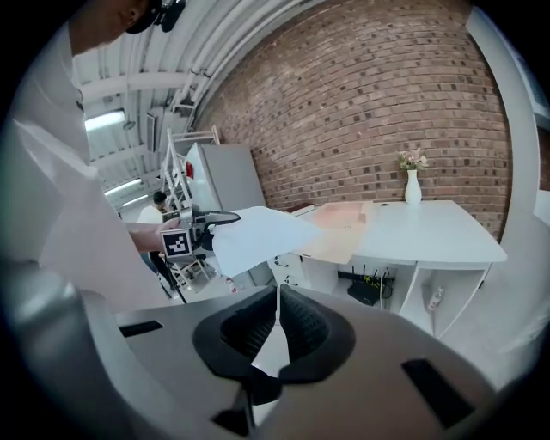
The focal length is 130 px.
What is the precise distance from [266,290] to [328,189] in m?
1.131

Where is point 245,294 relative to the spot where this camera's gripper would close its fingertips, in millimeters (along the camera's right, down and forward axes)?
(-13, 0, -23)

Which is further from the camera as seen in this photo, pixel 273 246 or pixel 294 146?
pixel 294 146

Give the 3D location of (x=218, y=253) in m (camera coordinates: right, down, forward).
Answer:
(-0.105, 0.064, 0.232)

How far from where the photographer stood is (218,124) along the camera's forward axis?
160.6 cm

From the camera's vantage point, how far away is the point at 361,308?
0.192 ft

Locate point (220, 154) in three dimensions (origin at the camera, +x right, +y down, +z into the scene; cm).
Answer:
(-50.0, -61.2, 109.5)

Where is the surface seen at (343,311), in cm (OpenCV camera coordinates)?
(3.9, 5.2, 6.0)

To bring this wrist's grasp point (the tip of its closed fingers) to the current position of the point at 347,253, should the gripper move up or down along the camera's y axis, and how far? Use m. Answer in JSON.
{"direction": "down", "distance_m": 0.078}

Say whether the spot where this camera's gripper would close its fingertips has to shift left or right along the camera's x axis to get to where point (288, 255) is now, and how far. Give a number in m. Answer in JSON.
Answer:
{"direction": "right", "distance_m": 0.095}

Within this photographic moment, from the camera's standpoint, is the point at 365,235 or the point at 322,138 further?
the point at 322,138

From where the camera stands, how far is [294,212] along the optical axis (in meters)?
1.066

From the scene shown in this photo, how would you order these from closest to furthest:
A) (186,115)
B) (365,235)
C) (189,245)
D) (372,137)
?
(189,245) < (365,235) < (372,137) < (186,115)

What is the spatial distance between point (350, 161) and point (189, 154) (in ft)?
4.608

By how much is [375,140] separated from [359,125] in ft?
0.503

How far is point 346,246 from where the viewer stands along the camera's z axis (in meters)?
0.493

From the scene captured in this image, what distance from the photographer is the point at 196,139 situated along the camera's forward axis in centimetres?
147.1

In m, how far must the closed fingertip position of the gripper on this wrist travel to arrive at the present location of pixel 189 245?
0.188

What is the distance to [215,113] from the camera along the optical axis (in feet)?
5.153

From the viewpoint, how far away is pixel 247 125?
4.336 feet

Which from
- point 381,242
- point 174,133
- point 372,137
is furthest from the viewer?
point 174,133

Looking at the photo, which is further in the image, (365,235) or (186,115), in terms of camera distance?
(186,115)

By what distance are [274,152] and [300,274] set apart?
3.805ft

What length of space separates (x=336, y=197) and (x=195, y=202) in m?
1.490

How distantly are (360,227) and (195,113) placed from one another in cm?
290.6

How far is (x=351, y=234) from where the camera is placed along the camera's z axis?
0.561 meters

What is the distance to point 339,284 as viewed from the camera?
1172 mm
